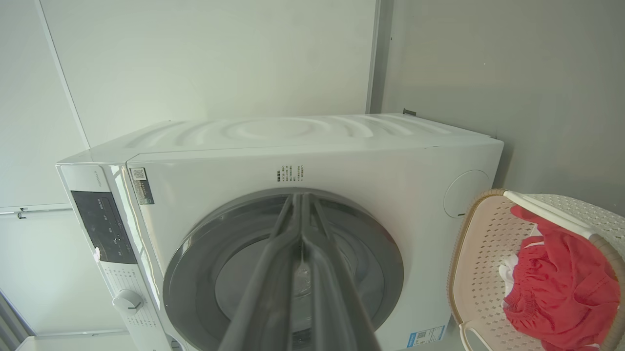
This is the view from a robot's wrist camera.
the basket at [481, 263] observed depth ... 466 mm.
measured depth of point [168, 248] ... 448 mm.
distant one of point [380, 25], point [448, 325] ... Point [380, 25].
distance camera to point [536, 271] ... 381 mm.
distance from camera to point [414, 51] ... 769 mm.
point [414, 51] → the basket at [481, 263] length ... 666 mm.
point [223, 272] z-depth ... 485 mm.
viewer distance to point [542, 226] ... 384 mm.
